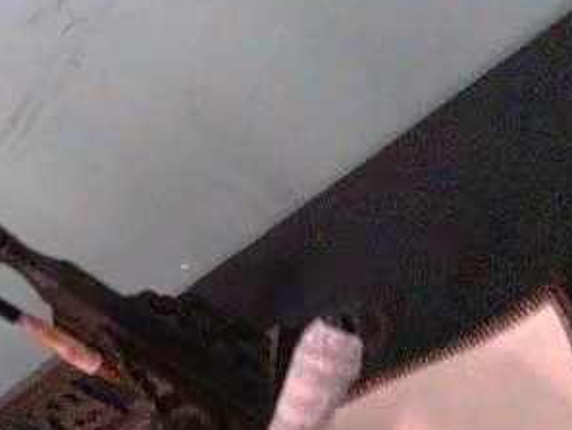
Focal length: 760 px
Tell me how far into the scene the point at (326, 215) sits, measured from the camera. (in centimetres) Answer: 43.5 centimetres or so.
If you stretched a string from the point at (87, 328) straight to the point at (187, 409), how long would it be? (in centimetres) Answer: Estimated: 5.2 centimetres.
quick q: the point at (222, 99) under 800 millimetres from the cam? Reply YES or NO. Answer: YES
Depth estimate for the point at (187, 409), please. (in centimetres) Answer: Somewhere near 29.9 centimetres.
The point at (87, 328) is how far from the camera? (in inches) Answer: 11.4 inches from the camera.
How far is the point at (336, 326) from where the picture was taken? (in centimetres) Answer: Somewhere near 18.1 centimetres.
